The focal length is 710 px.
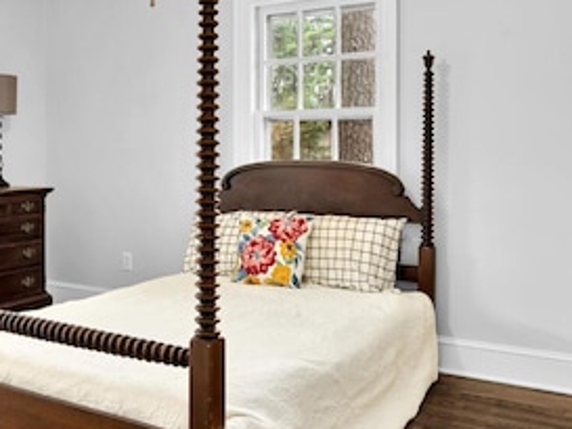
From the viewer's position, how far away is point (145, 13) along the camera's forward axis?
4.76m

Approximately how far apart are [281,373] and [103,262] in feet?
9.73

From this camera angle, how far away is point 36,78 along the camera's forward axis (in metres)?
5.15

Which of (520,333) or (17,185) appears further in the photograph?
(17,185)

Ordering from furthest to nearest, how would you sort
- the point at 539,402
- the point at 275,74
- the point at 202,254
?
the point at 275,74 > the point at 539,402 > the point at 202,254

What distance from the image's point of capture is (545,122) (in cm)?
367

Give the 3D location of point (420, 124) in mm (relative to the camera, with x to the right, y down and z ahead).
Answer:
(722, -498, 3973)

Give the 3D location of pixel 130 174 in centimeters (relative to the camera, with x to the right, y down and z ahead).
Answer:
(-109, -28, 489)

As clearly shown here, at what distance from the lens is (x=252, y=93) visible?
444 centimetres

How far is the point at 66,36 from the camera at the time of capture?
512cm

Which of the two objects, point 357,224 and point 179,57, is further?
point 179,57

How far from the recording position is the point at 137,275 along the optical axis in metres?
4.93

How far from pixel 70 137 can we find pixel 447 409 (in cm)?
324

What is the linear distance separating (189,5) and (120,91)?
0.80m

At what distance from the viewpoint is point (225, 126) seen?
14.8ft

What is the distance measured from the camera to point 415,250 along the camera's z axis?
13.2 ft

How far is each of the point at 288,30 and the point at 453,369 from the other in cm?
219

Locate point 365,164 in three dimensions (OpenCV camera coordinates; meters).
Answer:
(0.44, -0.29, 4.14)

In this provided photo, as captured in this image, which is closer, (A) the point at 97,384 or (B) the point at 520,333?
(A) the point at 97,384

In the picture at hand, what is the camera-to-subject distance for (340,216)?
403 cm

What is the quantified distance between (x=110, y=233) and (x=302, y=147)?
5.24 ft

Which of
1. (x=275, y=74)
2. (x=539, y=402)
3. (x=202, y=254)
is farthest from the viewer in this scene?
(x=275, y=74)

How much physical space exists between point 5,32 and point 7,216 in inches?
56.6
